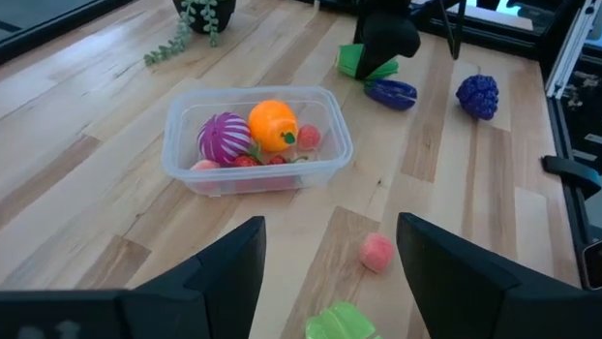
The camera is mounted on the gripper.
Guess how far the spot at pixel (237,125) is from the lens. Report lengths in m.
0.318 m
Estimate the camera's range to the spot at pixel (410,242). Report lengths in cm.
9.4 cm
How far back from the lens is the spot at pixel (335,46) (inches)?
20.7 in
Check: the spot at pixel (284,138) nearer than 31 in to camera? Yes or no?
Yes
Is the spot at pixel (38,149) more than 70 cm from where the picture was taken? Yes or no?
No
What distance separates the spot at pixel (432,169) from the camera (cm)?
36.0 cm
